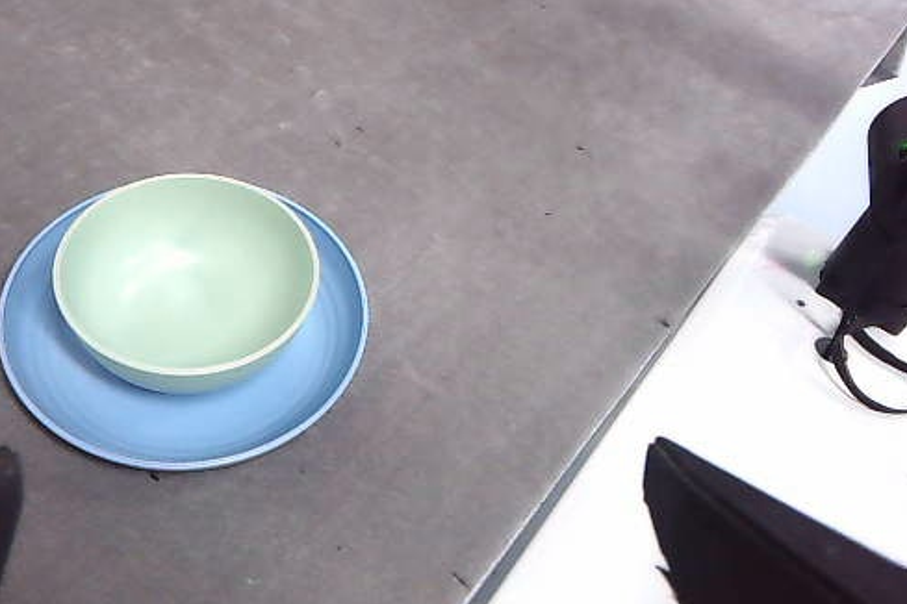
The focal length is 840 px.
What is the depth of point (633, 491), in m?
0.455
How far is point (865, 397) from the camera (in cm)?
50.9
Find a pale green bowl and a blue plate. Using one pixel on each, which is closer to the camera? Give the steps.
Pale green bowl: at (184, 276), depth ≈ 50.3 cm
Blue plate: at (127, 425), depth ≈ 44.0 cm
Compare the depths: 44.0 < 50.3
Answer: blue plate
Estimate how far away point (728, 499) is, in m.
0.100
